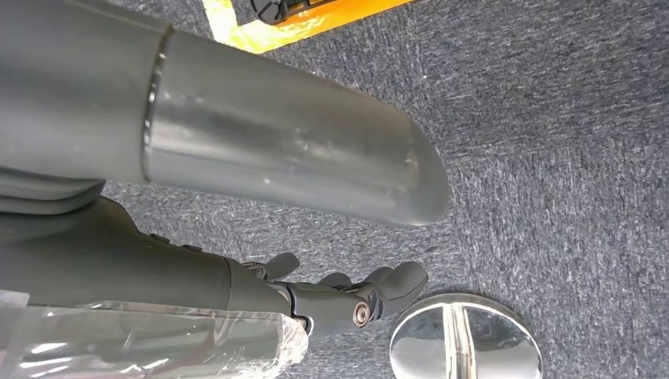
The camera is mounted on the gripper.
Input: does the camera sit more than 20 cm from pixel (x=498, y=92)
Write 1 for yes and 0 for no.
Output: 1
Input: Between pixel (x=531, y=55) and pixel (x=462, y=166), which is further from where the shot was taken?
Output: pixel (x=462, y=166)
Input: Pixel (x=431, y=331) — depth (cm)? No need to be exact.
Output: 72
Input: Less than 100 cm from the camera: is that where pixel (x=460, y=33) is? Write 1 for yes and 0 for no.
Output: 1
Input: Tell me how far into the scene pixel (x=433, y=27) sits, measured from the camera. Measure in cm. No need to be exact.
Output: 56
Input: Depth reading at pixel (x=339, y=264) (cm)? No need to be exact.
Output: 76
